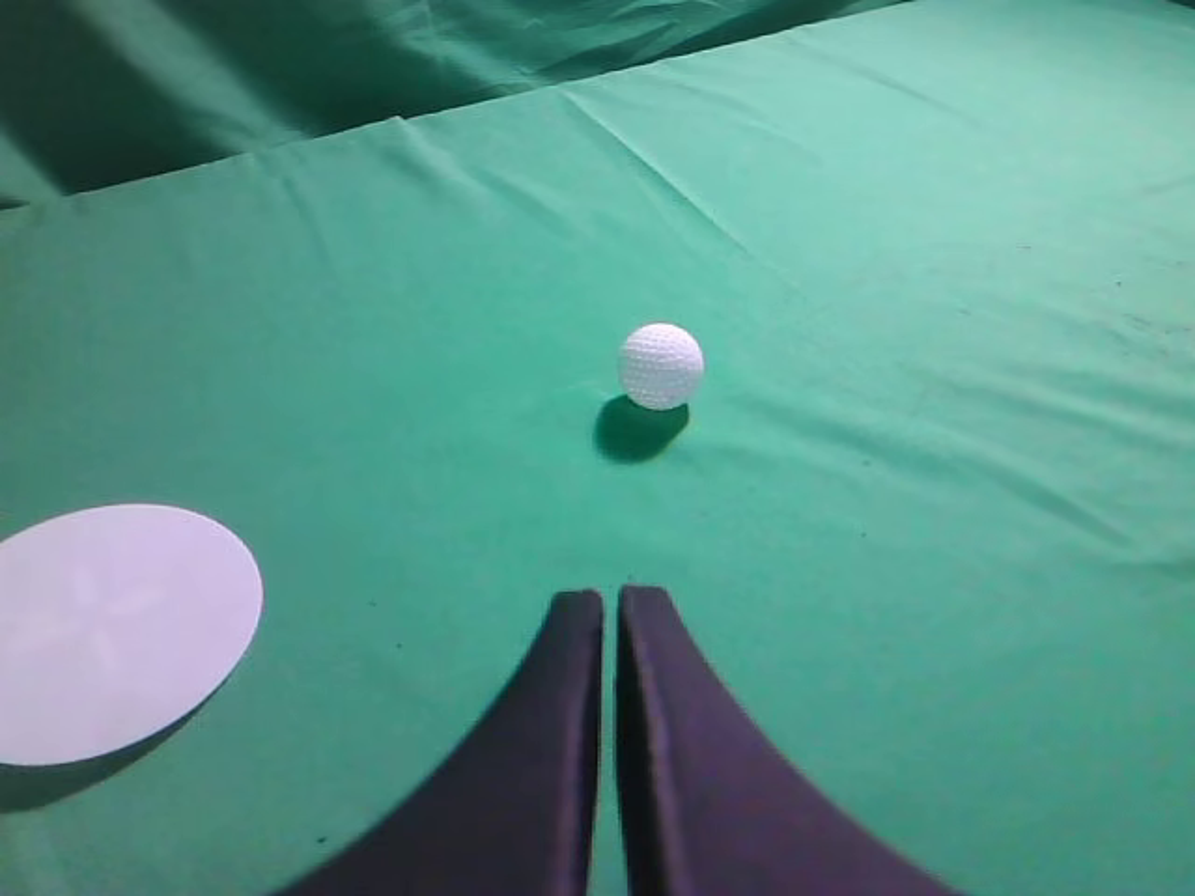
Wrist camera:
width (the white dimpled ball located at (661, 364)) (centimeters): 3.7
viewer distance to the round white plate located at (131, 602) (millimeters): 357
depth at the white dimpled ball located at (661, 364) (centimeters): 41.0
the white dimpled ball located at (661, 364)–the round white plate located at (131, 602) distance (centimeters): 23.5
